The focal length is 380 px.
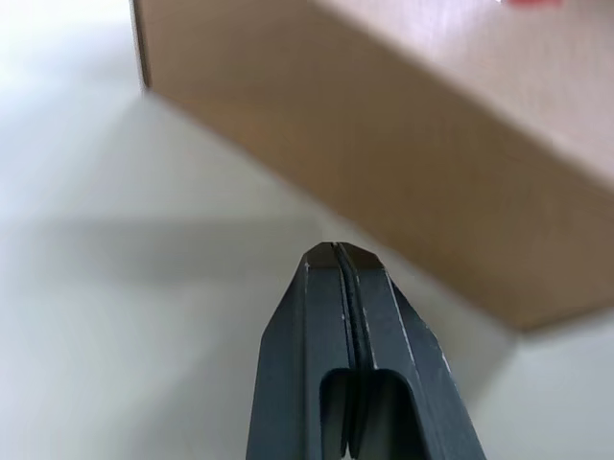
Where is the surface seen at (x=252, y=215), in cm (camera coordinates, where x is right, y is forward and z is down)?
(-1.6, 11.7, -0.5)

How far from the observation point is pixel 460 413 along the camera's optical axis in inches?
2.15

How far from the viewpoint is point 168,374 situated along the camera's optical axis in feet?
0.296

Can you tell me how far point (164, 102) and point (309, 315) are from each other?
0.347 feet

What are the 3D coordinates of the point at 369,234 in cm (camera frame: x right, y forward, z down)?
(2.1, 12.3, 0.1)

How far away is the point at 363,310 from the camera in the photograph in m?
0.065

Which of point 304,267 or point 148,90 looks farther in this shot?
point 148,90

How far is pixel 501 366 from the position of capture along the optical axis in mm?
113

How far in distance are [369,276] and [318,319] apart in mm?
15

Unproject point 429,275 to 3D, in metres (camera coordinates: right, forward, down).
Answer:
(0.040, 0.122, 0.014)

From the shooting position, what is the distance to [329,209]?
12.6 centimetres

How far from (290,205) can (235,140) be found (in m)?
0.031

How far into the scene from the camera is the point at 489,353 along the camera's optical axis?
11.4cm

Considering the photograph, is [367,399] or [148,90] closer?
[367,399]

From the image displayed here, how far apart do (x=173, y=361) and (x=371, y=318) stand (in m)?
0.054

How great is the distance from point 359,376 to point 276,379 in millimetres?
13

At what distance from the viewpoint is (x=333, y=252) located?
0.268 feet

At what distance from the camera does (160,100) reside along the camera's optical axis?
0.135m

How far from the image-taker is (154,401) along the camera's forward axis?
0.087 metres
